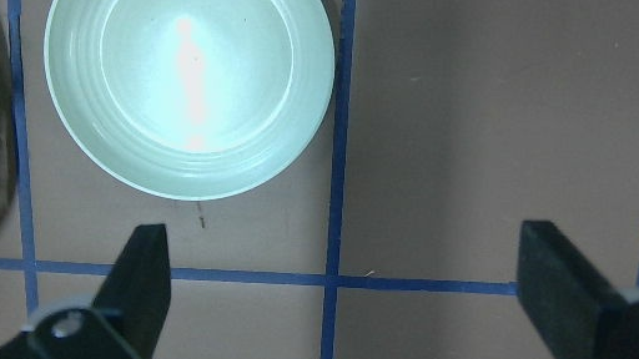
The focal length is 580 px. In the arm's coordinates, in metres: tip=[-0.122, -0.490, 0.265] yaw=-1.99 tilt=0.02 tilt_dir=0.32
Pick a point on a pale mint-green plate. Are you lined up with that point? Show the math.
Pale mint-green plate: pixel (189, 61)
Where the gripper would land: (329, 85)
Offset right in the picture ≈ -0.100 m
Offset up in the picture ≈ 0.015 m
Picture right, in the arm's axes = (cos(yaw), sin(yaw)) = (cos(-1.99), sin(-1.99)) = (-0.407, -0.913)
Picture up, in the arm's axes = (-sin(yaw), cos(yaw)) = (0.913, -0.407)
Move = offset right · picture right + offset up · picture up = -0.100 · (-0.407, -0.913) + 0.015 · (0.913, -0.407) = (0.054, 0.085) m
Goal = tip + move = (-0.122, -0.490) + (0.054, 0.085) = (-0.068, -0.405) m
Distance to move = √(0.054² + 0.085²) = 0.101 m
Lined up (within 0.02 m)? 0.101 ≥ 0.02, so no
